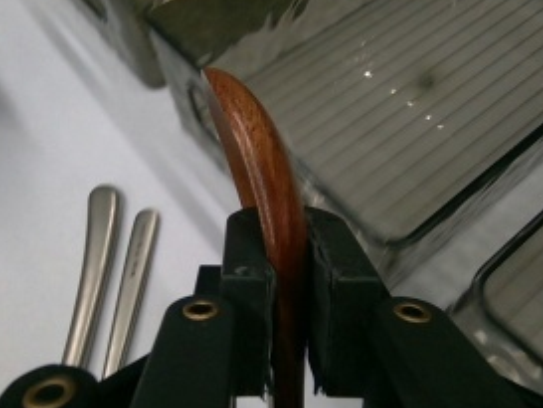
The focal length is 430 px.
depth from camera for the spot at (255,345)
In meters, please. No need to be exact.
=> ~0.07 meters
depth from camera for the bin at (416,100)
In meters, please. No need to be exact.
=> ~0.25 meters
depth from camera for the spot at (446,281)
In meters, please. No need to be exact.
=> ~0.20 meters
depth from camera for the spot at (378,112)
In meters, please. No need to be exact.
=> ~0.25 meters
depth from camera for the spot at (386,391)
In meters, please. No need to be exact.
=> ~0.06 meters
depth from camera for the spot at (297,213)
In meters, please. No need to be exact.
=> ~0.08 meters
